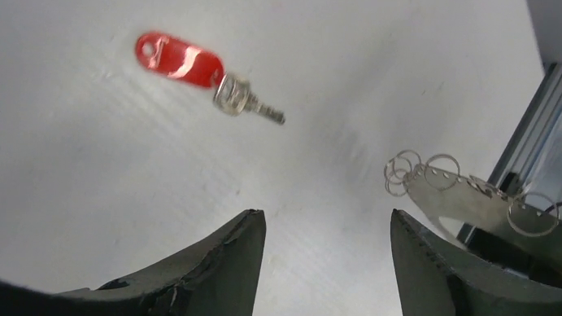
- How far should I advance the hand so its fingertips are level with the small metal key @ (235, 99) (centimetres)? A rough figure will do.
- 10cm more.
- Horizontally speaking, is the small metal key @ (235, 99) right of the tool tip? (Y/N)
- N
